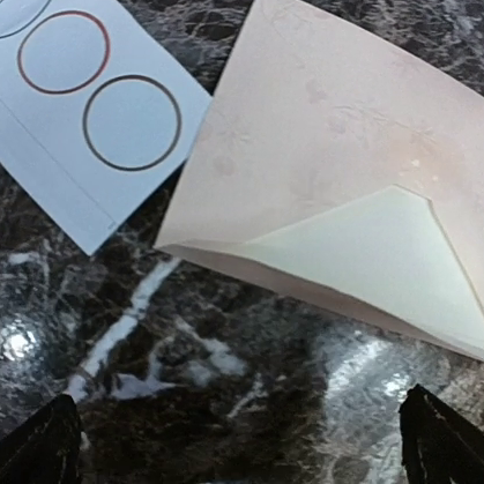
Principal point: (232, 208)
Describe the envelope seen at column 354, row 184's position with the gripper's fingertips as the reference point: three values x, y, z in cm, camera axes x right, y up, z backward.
4.1, 6.3, -4.4
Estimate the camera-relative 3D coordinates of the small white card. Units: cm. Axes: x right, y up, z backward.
-4.7, 3.1, -12.2
